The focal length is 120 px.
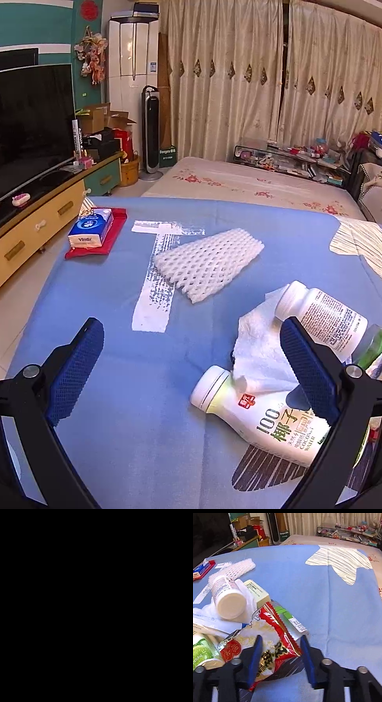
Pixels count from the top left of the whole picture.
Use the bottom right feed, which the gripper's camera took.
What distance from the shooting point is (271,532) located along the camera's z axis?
2079mm

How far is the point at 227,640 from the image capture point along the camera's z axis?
0.465 feet

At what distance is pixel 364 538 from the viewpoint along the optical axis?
65.54 inches

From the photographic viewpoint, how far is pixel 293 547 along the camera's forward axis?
1.173ft

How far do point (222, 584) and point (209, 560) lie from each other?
374mm

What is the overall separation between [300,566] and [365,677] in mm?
294

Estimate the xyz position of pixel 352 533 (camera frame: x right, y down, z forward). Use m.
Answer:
(1.228, -1.371, 1.758)

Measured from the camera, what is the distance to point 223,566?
0.390 m

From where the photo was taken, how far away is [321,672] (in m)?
0.070

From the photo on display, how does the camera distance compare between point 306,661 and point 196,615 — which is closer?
point 306,661

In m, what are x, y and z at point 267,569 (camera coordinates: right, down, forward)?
(-0.052, -0.101, 0.317)

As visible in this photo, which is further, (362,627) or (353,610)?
(353,610)

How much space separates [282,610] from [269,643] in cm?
5.5

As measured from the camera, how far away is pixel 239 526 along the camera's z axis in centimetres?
159.0

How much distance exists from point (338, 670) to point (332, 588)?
20.4 centimetres

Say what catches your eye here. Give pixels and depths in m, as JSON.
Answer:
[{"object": "green-white box", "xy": [258, 593], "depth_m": 0.213}, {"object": "coconut bottle", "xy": [199, 651], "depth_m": 0.119}, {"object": "flat white box", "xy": [202, 622], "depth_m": 0.135}, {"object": "red snack wrapper", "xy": [274, 643], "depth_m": 0.115}, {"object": "pill bottle", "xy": [228, 599], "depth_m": 0.150}]

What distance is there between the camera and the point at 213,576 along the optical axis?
1.013 feet

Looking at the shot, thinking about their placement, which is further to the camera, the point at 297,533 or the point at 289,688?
the point at 297,533
